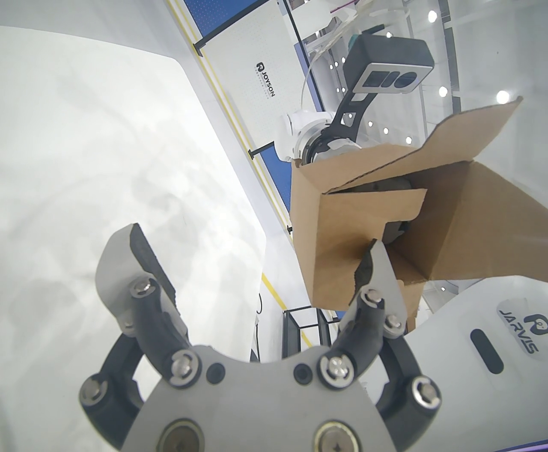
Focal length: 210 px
* **range to the point at (x=96, y=62) (mm):** 268
* **the point at (x=121, y=265) or the point at (x=274, y=189) farther away:** point at (x=274, y=189)
* **viewer distance to the point at (x=46, y=128) (mm):** 190
* **spatial distance the point at (x=297, y=69) to the point at (x=121, y=265) (mm):** 2991
* **estimated depth of the point at (x=79, y=278) (mm):** 186
* **distance from camera to the point at (x=226, y=332) (mm):** 378
* **sensor-to-point at (x=297, y=69) distance (mm):** 2341
